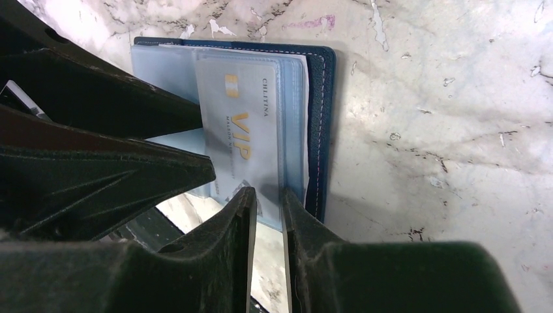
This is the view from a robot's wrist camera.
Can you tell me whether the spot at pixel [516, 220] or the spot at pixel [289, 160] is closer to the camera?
spot at pixel [516, 220]

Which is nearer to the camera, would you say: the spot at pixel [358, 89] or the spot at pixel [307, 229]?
spot at pixel [307, 229]

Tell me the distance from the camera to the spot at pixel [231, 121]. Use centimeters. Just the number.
15.2

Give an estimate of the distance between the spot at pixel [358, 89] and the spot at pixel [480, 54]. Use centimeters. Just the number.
4.2

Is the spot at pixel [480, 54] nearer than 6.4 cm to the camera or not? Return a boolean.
false

